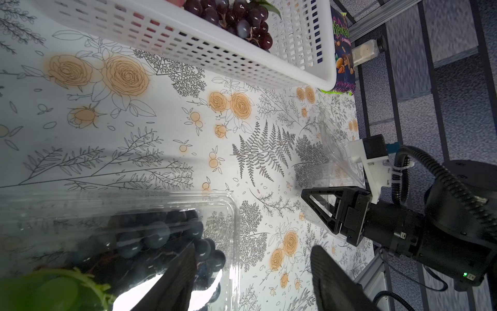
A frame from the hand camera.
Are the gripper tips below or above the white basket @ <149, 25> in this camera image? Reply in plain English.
The gripper tips appear below the white basket @ <149, 25> in the camera image.
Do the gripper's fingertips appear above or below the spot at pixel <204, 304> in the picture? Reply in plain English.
In the picture, the gripper's fingertips are above the spot at pixel <204, 304>.
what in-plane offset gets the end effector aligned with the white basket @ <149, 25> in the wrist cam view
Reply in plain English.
To face the white basket head-on, the hand should translate 80 mm to the left and 111 mm up.
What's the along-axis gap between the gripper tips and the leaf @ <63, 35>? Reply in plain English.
Along the gripper's pointing direction, the leaf @ <63, 35> lies ahead of the fingertips by 121 mm.
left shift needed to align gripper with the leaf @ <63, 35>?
yes
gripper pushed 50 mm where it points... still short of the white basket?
yes
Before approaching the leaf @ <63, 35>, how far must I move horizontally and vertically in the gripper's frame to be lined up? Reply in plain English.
To center the leaf @ <63, 35> on the tool axis, the gripper moves 167 mm to the left and 107 mm up.
